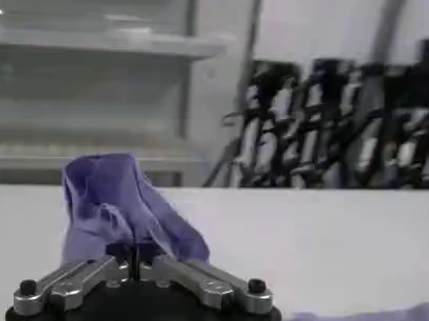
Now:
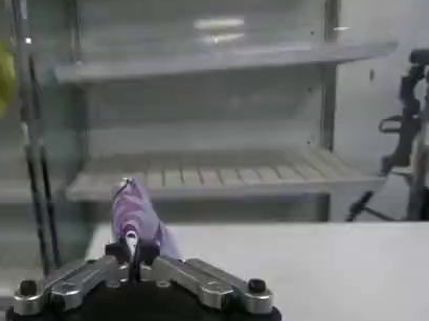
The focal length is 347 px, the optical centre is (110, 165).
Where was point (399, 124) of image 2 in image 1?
[235, 119]
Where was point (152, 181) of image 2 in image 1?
[18, 152]
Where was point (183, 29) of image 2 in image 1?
[61, 8]
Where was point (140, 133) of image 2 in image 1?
[14, 106]
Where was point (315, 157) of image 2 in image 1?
[171, 141]
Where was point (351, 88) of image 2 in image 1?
[202, 84]
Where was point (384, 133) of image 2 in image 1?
[222, 126]
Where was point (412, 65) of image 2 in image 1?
[247, 70]
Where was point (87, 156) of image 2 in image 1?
out of view
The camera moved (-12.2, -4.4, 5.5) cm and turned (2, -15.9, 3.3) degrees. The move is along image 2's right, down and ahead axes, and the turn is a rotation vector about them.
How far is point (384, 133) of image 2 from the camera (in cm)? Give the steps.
Match in image 1: (222, 126)
Lens distortion: small
Without the rotation = (222, 126) rotated by (-2, 15.9, -3.3) degrees = (339, 123)
Disparity in x = 339 - 384 = -45 px
Pixels from centre = 339 - 110 = 229 px
Depth = (focal length × move right - pixels from centre × move ahead) / disparity = (347 × (-12.2) - 229 × 5.5) / (-45) = (-4233.4 - 1259.5) / (-45) = -5492.9 / (-45) = 122.1 cm
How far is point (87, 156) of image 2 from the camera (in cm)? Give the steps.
Match in image 1: out of view, so can't triangulate
Depth ≈ 140.3 cm
